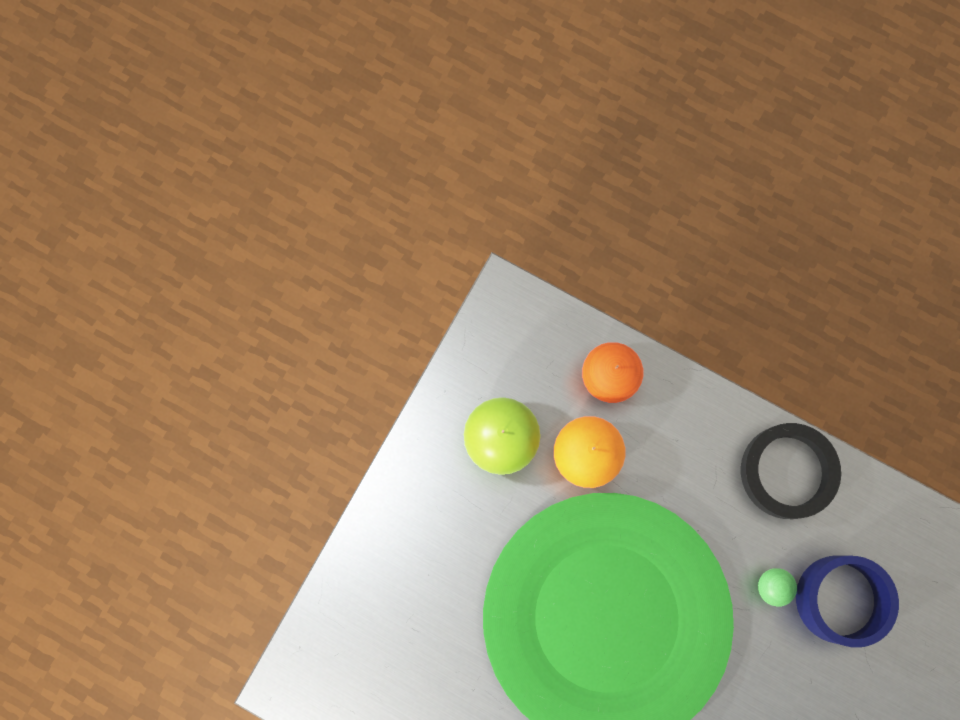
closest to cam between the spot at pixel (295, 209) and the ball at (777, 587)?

ball at (777, 587)

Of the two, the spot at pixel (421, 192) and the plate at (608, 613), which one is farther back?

spot at pixel (421, 192)

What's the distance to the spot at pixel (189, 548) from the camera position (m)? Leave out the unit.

1.913

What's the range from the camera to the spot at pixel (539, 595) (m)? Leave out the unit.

1.173

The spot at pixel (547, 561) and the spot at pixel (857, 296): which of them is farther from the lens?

spot at pixel (857, 296)

